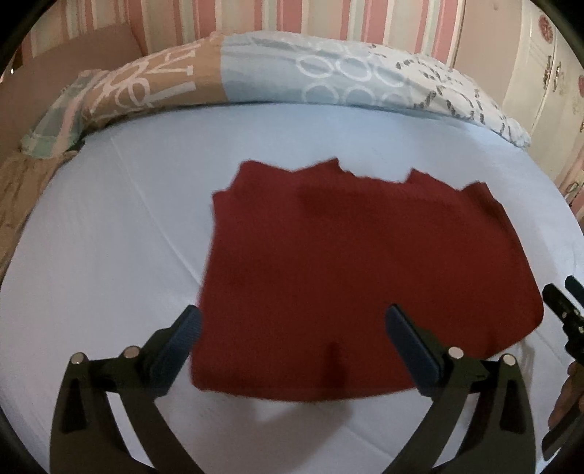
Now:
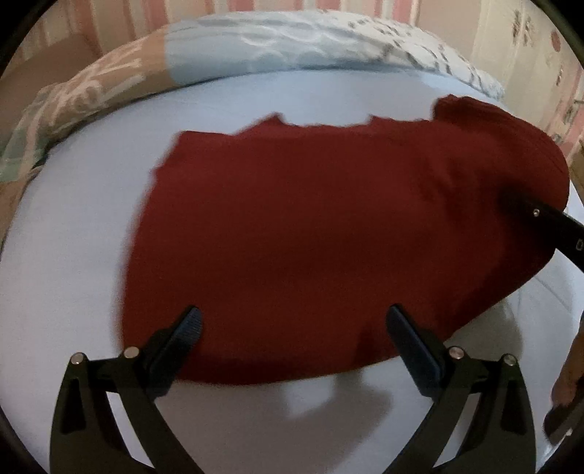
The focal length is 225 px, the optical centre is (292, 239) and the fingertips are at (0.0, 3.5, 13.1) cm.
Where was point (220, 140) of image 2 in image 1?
[281, 175]
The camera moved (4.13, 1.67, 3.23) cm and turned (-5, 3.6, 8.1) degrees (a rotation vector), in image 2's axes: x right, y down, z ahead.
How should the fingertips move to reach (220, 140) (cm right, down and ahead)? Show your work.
In image 1: (281, 175)
Lens distortion: too large to triangulate
Estimated depth ≈ 20.7 cm
Right of the camera ≈ -7.4 cm
Down from the camera ≈ -10.3 cm
Offset = (right, down, depth) − fingertips = (-7.4, -10.3, 20.7) − (0.0, 3.5, 13.1) = (-7.4, -13.8, 7.6) cm
Between the fingers? no
